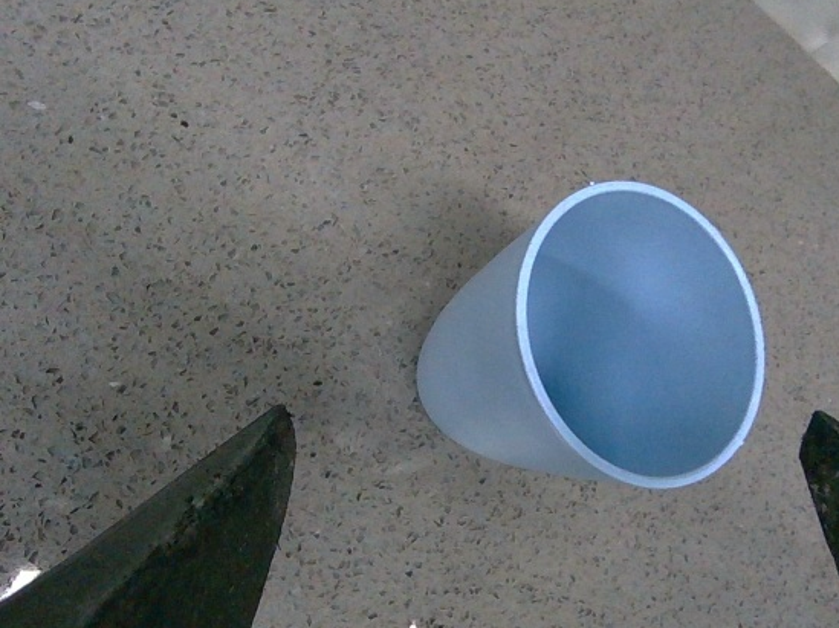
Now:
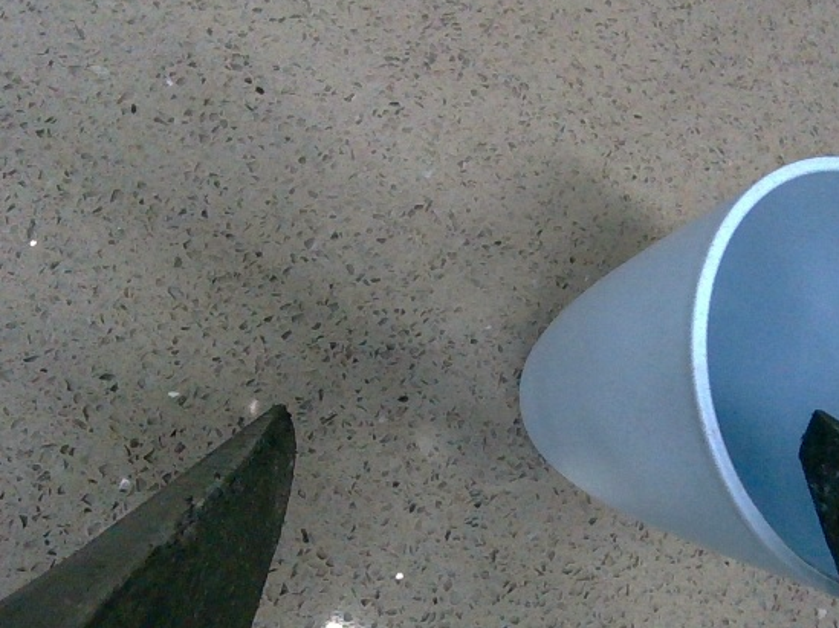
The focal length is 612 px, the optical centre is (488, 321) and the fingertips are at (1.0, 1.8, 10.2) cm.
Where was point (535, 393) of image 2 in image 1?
[429, 375]
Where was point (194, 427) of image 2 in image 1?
[134, 411]
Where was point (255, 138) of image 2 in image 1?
[182, 165]
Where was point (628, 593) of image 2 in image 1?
[514, 539]
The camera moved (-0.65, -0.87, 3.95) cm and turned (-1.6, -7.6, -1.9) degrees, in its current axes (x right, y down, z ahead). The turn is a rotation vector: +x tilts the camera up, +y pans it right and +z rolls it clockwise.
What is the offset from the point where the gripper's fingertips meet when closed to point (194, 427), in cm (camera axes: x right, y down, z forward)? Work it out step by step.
In image 1: (134, 411)
Lens distortion: small
Without the rotation = (134, 411) rotated by (1.6, 7.6, 1.9) degrees = (234, 379)
Parallax in y = 379 - 427 = -48 px
Pixels from centre = 379 - 321 = 58 px
Depth = (focal length * move down - pixels from centre * move ahead) / parallax = (612 * (-0.87) - 58 * 3.95) / (-48) = (-532.44 - 229.1) / (-48) = -761.54 / (-48) = 15.9 cm
Right of the camera = (x - centre x) * depth / focal length = (194 - 488) * 15.9 / 612 = -7.6 cm
Down from the camera = (y - centre y) * depth / focal length = (427 - 321) * 15.9 / 612 = 2.8 cm
Offset = (right, down, depth) - fingertips = (-7.6, 2.8, 15.9) - (1.0, 1.8, 10.2) = (-8.6, 1.0, 5.7) cm
Between the fingers? no
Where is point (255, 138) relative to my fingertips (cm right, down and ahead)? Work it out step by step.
In image 1: (182, 165)
Lens distortion: small, but the parallax is too slight for a reliable depth
Depth by eye ~ 17.9 cm
Right of the camera = (x - centre x) * depth / focal length = (255 - 488) * 17.9 / 612 = -6.8 cm
Down from the camera = (y - centre y) * depth / focal length = (138 - 321) * 17.9 / 612 = -5.4 cm
Offset = (right, down, depth) - fingertips = (-6.8, -5.4, 17.9) - (1.0, 1.8, 10.2) = (-7.8, -7.2, 7.7) cm
Between the fingers? no
